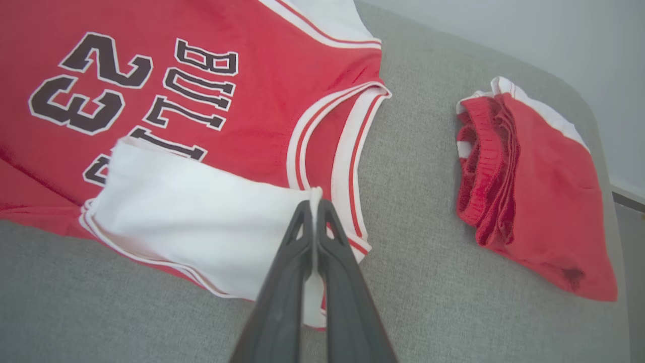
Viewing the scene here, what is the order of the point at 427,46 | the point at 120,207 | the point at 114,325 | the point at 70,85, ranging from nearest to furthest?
the point at 120,207, the point at 114,325, the point at 70,85, the point at 427,46

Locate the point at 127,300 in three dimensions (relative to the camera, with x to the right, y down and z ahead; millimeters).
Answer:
(-131, 67, 162)

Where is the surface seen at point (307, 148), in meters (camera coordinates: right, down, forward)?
(-0.012, -0.042, 0.203)

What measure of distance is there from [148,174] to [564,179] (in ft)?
1.046

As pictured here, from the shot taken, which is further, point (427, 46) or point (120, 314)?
point (427, 46)

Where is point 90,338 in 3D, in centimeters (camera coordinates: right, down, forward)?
(-15.0, 9.0, 15.4)

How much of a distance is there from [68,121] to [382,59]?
0.286 m

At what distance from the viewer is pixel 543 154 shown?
212 millimetres

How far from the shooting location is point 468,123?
0.770 feet

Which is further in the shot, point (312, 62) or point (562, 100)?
point (562, 100)

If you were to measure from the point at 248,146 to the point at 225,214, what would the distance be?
0.084m

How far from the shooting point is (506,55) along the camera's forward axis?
0.318m

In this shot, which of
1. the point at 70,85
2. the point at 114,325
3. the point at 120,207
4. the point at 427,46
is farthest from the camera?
the point at 427,46

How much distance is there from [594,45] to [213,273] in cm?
62.1

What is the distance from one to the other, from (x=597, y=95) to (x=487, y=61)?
0.329 meters

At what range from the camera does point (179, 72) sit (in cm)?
21.1

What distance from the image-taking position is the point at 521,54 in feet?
1.366

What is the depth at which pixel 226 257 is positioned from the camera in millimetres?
130

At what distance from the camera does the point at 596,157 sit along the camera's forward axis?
288 mm

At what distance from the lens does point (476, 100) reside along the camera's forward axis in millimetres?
220

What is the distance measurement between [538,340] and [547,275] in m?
0.054

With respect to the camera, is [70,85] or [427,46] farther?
[427,46]

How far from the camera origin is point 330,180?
0.198m
